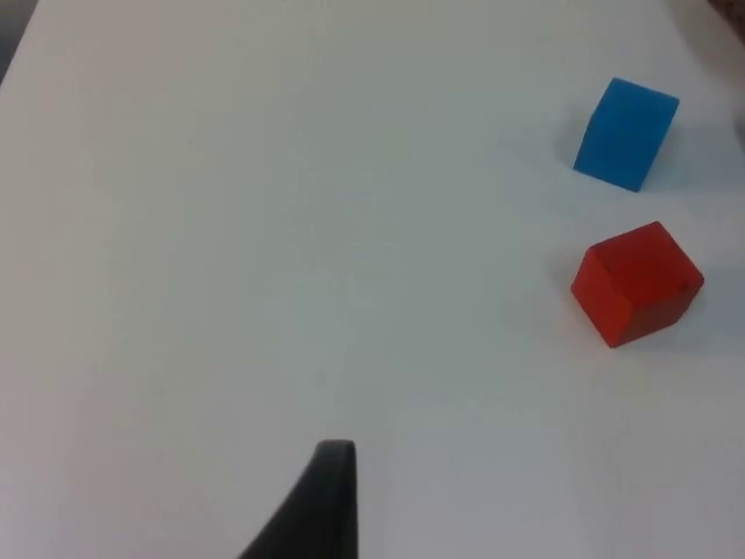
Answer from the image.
What gripper opening do I need for the blue cube @ (626, 132) in centimeters? No need to be exact. Just the number.
5

The red cube @ (636, 283) or the blue cube @ (626, 132), which one's closer?
red cube

